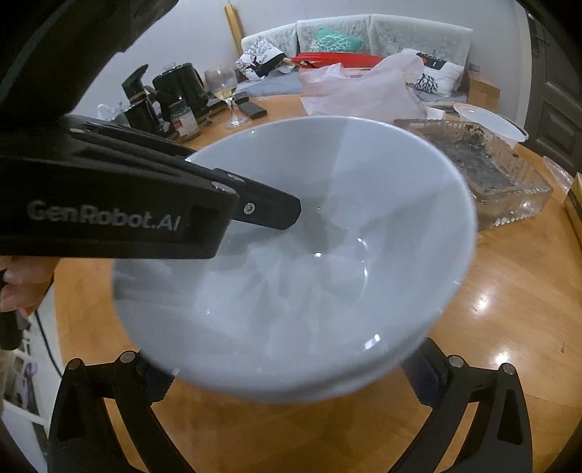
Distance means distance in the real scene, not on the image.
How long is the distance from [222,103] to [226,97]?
0.664 feet

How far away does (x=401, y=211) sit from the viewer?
9.1 cm

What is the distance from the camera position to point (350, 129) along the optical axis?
9.4 cm

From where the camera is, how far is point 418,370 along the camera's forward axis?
71 mm

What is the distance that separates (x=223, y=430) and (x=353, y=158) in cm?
16.9

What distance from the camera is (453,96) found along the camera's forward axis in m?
0.69

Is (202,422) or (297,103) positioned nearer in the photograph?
(202,422)

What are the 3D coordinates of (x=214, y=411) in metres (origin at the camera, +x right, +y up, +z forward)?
(-0.046, -0.100, 0.104)

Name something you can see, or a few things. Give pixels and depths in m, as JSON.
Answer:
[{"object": "kettle", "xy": [178, 87], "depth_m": 0.397}]

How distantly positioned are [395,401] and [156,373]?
0.383ft

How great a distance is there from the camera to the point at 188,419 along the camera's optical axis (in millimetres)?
100

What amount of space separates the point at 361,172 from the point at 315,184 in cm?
2.7

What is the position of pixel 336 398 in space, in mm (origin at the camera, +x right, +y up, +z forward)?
(25, -82, 100)

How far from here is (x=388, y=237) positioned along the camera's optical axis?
100 millimetres

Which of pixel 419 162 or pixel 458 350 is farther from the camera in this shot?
pixel 458 350

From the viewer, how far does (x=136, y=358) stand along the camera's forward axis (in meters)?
0.07

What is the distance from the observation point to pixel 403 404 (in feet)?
0.29
